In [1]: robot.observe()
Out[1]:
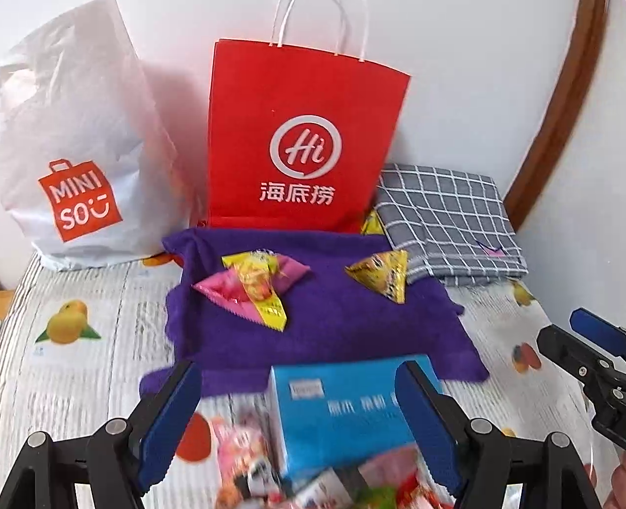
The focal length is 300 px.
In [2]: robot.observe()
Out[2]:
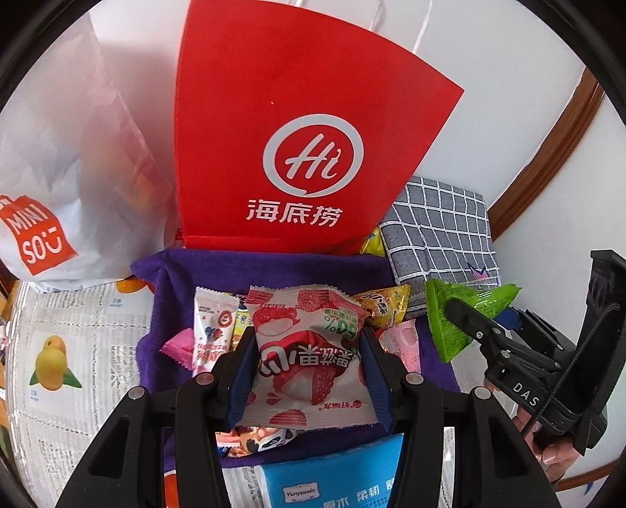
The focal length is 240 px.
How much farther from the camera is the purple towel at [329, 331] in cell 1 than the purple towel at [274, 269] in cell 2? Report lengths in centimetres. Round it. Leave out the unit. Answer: 7
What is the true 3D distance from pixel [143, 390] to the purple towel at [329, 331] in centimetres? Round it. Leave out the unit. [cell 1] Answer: 21
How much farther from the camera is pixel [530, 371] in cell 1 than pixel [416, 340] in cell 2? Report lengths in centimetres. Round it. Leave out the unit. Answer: 9
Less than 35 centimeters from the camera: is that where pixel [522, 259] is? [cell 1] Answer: no
